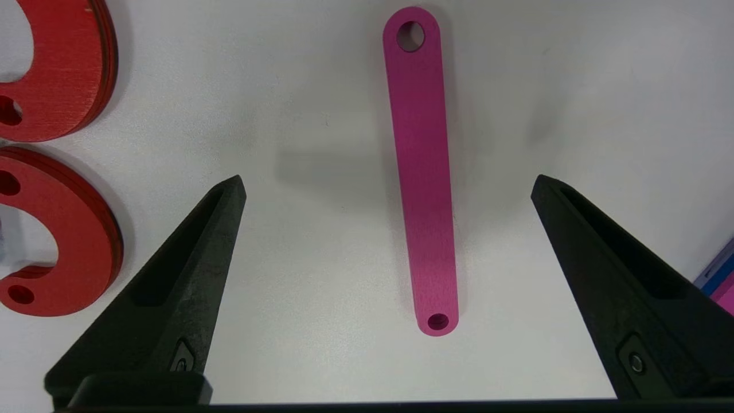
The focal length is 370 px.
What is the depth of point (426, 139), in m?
0.125
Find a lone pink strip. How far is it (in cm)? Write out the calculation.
Location: (422, 172)
Opposite edges: (398, 173), (449, 169)
Span in pixels = √((449 - 398)² + (173 - 169)²) = 51 px
Real span ≈ 1.8 cm
Distance = focal length · real span / span in pixels = 370 · 1.8 / 51 = 13.1 cm
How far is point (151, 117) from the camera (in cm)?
12.9
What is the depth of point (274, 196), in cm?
14.1
